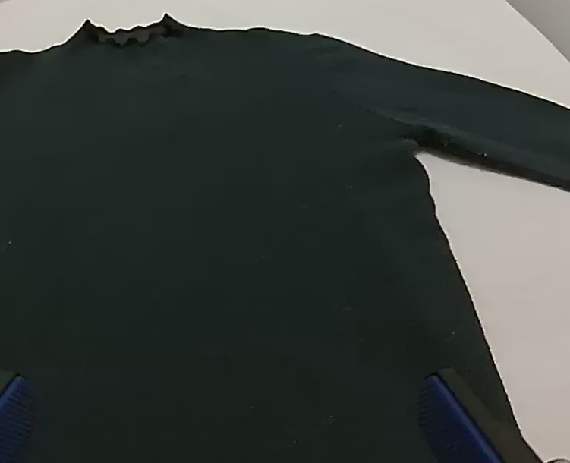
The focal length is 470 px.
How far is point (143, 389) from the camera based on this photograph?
21.5cm

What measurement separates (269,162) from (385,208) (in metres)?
0.09

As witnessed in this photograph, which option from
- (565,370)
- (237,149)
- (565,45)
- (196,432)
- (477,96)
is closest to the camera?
(196,432)

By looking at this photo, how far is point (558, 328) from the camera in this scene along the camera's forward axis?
275 mm

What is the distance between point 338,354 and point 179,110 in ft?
0.78

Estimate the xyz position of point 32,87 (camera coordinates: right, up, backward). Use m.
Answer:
(-0.236, 0.139, -0.382)

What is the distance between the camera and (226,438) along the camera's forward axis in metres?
0.20

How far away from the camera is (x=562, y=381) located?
25.1cm

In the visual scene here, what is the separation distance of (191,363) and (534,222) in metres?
0.28

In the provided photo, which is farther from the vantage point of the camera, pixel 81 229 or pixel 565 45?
pixel 565 45

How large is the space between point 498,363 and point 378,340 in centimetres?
8.1

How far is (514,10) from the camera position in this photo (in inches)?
24.10

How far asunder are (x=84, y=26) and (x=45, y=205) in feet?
0.90

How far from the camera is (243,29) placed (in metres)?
0.49

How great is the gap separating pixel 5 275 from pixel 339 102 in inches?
11.44

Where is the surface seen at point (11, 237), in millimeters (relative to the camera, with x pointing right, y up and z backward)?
(-181, -4, -273)

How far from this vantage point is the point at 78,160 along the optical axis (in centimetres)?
32.2

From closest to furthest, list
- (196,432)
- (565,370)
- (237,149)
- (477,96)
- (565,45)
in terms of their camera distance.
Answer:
1. (196,432)
2. (565,370)
3. (237,149)
4. (477,96)
5. (565,45)

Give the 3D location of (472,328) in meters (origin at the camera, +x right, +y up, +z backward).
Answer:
(0.115, -0.057, -0.264)

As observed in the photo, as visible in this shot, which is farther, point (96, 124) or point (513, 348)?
point (96, 124)

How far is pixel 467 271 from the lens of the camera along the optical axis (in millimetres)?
299

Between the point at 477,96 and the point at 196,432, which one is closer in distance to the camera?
the point at 196,432

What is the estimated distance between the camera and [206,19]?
0.50 m
